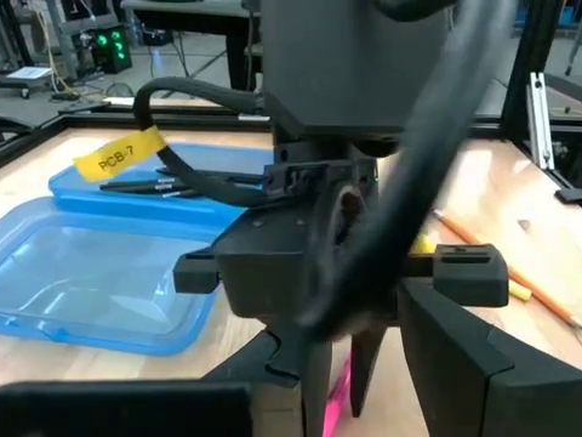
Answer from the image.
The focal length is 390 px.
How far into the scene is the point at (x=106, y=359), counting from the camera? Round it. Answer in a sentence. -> In camera coordinates, the point at (x=106, y=359) has a depth of 11 in.
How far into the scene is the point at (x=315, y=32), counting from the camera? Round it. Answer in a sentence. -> In camera coordinates, the point at (x=315, y=32) has a depth of 5 in.
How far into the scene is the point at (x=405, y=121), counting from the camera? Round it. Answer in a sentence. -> In camera coordinates, the point at (x=405, y=121) has a depth of 5 in.
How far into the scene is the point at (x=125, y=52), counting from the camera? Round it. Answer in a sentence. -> In camera coordinates, the point at (x=125, y=52) has a depth of 165 in.
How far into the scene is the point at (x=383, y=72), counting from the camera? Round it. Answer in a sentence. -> In camera coordinates, the point at (x=383, y=72) has a depth of 5 in.
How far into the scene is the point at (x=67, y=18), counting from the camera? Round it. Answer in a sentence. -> In camera coordinates, the point at (x=67, y=18) has a depth of 151 in.
